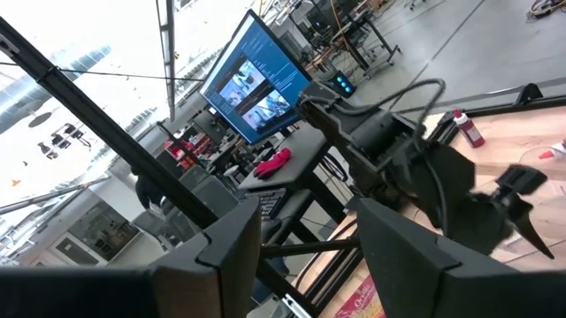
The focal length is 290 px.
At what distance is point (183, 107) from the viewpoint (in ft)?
14.541

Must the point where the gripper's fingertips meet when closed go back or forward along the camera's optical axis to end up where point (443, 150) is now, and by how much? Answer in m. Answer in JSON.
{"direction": "forward", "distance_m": 0.181}

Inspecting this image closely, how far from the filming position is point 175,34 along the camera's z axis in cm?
340.0

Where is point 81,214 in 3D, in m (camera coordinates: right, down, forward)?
(-3.033, 0.803, 4.276)

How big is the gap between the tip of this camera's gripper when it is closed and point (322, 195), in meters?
1.111

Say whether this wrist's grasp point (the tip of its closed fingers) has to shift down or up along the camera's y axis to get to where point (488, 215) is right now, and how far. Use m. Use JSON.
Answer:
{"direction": "down", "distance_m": 0.038}

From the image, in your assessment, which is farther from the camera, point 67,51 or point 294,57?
point 67,51

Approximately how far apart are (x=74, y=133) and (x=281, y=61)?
12.806 feet

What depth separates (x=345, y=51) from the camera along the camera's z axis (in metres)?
5.162

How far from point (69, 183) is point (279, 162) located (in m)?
4.106

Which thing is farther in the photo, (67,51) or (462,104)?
(67,51)

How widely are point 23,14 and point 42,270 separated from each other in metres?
3.821

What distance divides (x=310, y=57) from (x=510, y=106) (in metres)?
4.421

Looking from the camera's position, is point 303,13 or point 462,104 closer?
point 462,104

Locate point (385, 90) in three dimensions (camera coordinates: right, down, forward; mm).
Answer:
(1455, -1009, 4112)

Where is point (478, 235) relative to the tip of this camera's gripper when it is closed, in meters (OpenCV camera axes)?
(0.192, 0.059, 0.187)

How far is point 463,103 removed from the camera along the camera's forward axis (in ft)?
8.760

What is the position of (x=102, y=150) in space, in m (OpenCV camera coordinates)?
(-2.573, -0.144, 4.042)

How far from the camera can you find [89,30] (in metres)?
3.207

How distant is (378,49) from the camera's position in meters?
5.162

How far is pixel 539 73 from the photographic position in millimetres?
2252

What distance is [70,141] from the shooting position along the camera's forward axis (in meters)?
3.813

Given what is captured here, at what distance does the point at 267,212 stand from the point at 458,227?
3.082 feet

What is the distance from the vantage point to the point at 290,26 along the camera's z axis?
471.1 cm

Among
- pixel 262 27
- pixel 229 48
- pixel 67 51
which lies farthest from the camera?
pixel 67 51

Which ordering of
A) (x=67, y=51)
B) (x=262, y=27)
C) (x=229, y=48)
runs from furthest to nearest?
(x=67, y=51) → (x=229, y=48) → (x=262, y=27)

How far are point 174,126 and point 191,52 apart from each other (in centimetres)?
114.6
